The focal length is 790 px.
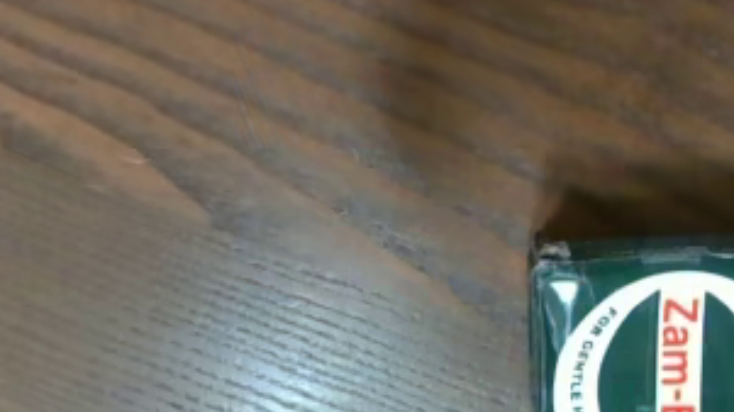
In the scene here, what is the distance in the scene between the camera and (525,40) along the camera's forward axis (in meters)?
0.19

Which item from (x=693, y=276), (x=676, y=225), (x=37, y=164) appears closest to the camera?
(x=693, y=276)

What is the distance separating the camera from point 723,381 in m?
0.17

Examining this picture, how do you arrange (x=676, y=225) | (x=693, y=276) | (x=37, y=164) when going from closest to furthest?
(x=693, y=276) < (x=676, y=225) < (x=37, y=164)

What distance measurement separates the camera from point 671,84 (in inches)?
7.37

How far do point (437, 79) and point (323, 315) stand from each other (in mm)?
67

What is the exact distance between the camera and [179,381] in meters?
0.21

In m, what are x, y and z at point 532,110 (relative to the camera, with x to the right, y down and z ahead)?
(0.040, -0.023, 0.193)

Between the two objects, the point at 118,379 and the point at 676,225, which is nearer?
the point at 676,225

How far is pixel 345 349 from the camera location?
0.21m

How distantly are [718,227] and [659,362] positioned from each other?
0.04 meters

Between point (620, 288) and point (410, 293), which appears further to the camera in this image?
point (410, 293)

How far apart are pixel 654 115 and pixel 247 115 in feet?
0.33

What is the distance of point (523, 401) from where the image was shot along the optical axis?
0.658 feet

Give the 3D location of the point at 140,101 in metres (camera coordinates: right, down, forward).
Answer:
(-0.057, -0.026, 0.207)

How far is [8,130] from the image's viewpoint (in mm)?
213

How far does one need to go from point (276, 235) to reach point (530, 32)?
80 mm

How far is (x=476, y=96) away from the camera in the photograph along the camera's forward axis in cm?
19.4

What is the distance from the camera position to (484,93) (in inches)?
7.63

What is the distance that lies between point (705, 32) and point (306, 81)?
9.5 cm

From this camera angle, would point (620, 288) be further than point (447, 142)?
No

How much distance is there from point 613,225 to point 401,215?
0.05 m

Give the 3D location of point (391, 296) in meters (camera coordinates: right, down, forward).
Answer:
(0.006, 0.023, 0.203)
